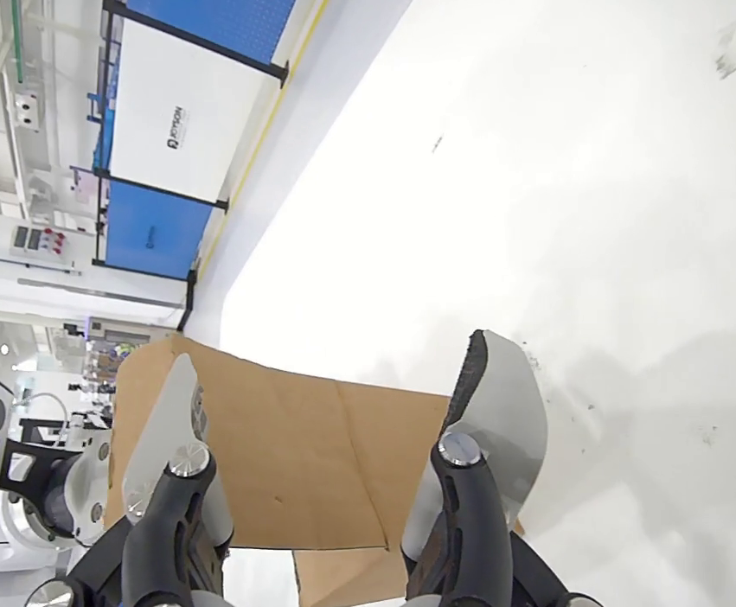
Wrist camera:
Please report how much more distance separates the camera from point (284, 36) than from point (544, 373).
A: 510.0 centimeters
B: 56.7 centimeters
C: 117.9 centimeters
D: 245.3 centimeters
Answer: D
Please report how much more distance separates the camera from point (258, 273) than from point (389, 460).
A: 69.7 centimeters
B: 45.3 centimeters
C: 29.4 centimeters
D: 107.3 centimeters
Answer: B
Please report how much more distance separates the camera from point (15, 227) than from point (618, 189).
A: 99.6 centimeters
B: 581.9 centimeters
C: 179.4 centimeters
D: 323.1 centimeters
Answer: D
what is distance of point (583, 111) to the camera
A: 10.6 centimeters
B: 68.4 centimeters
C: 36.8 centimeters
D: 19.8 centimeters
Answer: D
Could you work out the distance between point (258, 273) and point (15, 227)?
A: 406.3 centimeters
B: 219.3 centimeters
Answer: A
